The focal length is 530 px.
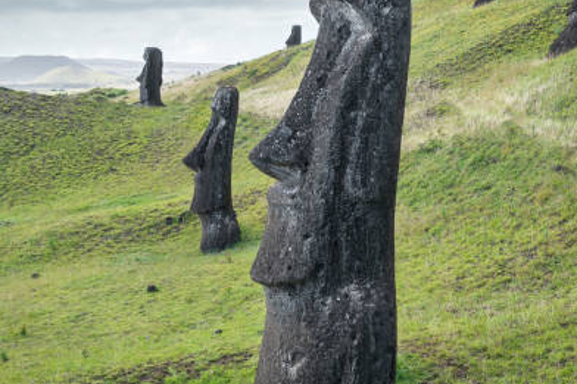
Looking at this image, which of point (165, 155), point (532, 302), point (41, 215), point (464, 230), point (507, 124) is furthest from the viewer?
point (165, 155)

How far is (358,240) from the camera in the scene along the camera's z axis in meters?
6.27

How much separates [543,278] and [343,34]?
7.23m

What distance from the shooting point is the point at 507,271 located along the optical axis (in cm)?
1135

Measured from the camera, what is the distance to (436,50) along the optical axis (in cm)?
3404

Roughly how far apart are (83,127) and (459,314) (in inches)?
1317

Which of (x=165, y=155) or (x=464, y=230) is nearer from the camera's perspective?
(x=464, y=230)

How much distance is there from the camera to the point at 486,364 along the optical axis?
773cm

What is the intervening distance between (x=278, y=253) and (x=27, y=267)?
619 inches

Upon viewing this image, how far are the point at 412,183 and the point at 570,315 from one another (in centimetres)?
983

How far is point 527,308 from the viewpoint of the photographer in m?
9.47

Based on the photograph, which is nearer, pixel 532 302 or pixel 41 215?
pixel 532 302

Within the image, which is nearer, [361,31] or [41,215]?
[361,31]

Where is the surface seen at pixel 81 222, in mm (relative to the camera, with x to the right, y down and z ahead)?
(-8289, 1243, 22371)

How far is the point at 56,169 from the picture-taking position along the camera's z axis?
31.7 metres

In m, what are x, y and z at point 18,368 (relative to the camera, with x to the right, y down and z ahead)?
(-5.07, 3.34, 10.60)

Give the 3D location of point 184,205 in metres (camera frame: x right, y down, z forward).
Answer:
(-4.33, 0.55, 22.92)

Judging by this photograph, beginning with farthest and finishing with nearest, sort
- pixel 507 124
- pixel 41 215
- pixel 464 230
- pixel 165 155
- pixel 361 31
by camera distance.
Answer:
1. pixel 165 155
2. pixel 41 215
3. pixel 507 124
4. pixel 464 230
5. pixel 361 31

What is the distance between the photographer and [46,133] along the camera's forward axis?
36339 millimetres

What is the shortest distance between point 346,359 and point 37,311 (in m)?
11.1

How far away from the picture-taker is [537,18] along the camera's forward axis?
29.2 metres

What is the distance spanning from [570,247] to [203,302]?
29.6 feet

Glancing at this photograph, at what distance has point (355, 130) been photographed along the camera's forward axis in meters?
6.17
